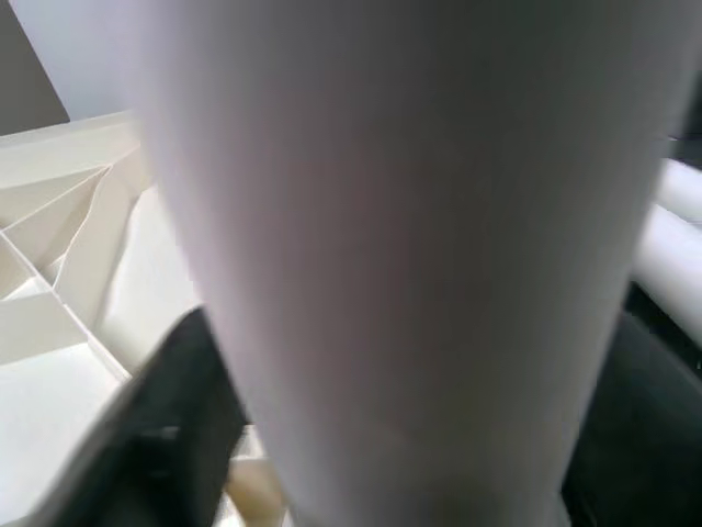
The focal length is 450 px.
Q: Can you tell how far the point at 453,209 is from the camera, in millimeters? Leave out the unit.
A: 44
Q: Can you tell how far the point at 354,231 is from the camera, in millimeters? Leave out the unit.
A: 45
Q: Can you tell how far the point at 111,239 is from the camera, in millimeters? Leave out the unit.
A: 279
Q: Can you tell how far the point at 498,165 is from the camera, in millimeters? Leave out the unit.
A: 43
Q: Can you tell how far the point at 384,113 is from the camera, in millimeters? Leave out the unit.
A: 40
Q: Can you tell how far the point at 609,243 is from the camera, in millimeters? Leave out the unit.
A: 51
